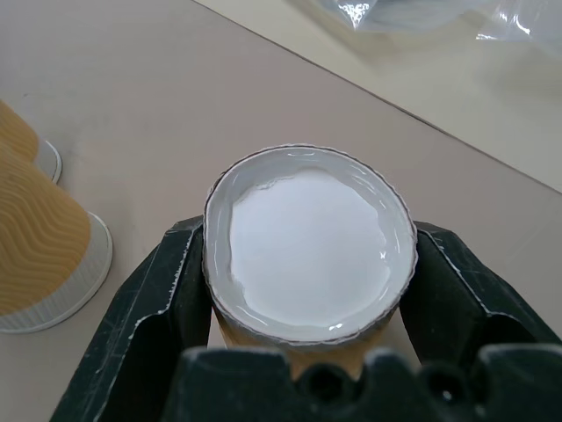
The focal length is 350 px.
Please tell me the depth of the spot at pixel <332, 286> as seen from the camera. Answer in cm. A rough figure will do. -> 8
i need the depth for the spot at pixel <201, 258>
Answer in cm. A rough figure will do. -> 8
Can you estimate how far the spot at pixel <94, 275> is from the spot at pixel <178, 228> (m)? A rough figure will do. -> 0.11
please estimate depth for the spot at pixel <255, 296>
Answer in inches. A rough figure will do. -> 3
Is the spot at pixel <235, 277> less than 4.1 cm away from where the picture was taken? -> No
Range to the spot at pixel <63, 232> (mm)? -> 156
